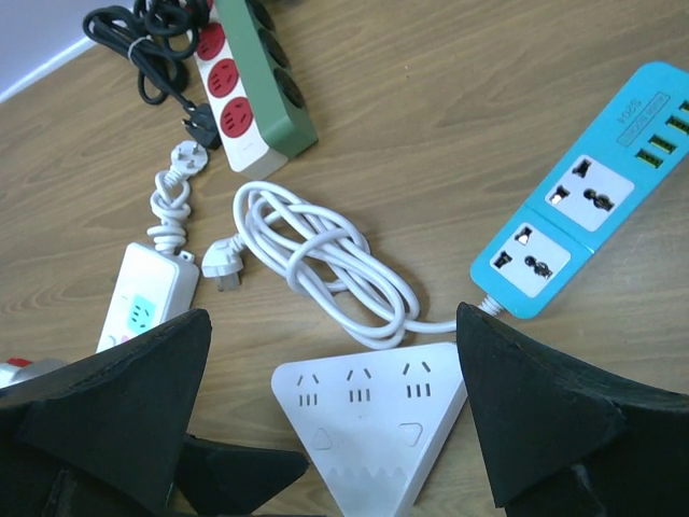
Q: Swiping on a touchscreen showing this image from the blue power strip @ column 592, row 206 straight over to the loose white plug @ column 224, row 264, would the swipe go left or right?
A: left
Q: When pixel columns are numbered from the right, which object has the smaller column index, the blue power strip @ column 592, row 206 or the loose white plug @ column 224, row 264?
A: the blue power strip
Q: If a ripple spread out evenly in all directions from the camera, which object would it pass first, the blue power strip @ column 592, row 206 or the small white strip @ column 141, row 303?
A: the blue power strip
